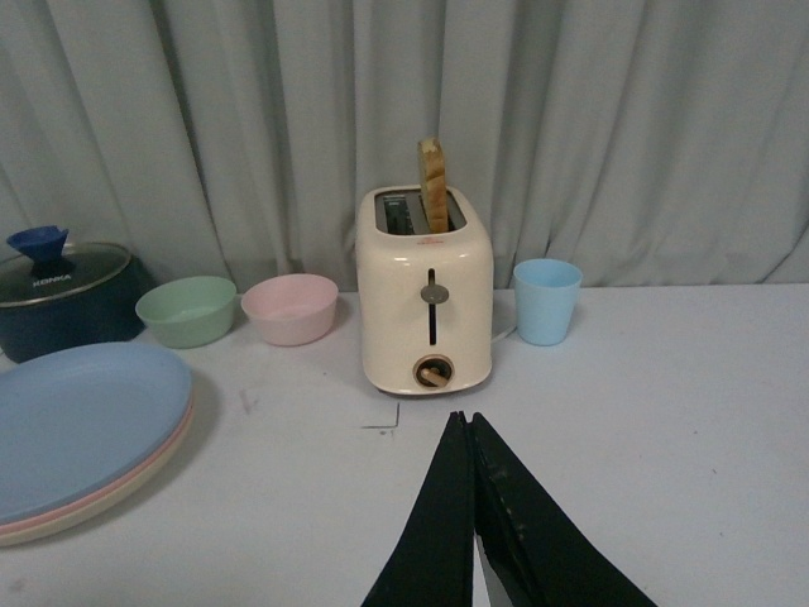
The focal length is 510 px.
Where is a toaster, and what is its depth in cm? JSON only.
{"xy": [422, 281], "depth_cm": 44.0}
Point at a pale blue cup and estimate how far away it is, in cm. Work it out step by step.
Position in the image: (554, 275)
Endpoints: (547, 259), (547, 344)
Span in pixels = 344 - 259 = 85 px
Real span ~ 10.2 cm
Distance from the camera = focal length * real span / span in pixels = 510 * 10.2 / 85 = 61.2 cm
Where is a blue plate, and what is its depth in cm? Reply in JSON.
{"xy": [89, 411], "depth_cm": 49.6}
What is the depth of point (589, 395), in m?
0.514
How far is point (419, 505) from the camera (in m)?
0.073
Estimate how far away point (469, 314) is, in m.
0.465
